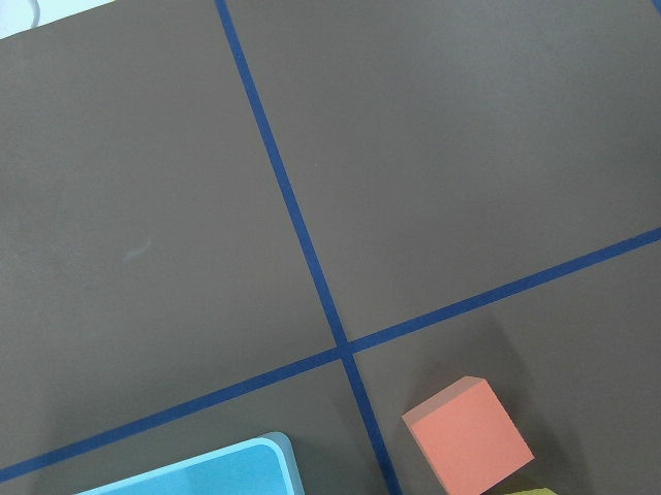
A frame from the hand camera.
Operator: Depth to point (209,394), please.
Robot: Point (209,394) sits about 0.405 m away.
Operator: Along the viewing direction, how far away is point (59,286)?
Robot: The camera is 0.427 m from point (59,286).
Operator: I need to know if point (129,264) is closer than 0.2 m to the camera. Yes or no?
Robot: No
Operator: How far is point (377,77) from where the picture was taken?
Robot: Depth: 0.462 m.
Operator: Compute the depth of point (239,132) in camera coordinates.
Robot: I'd say 0.454 m.
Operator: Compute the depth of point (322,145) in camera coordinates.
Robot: 0.449 m, roughly.
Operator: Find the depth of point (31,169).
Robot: I'd say 0.451 m.
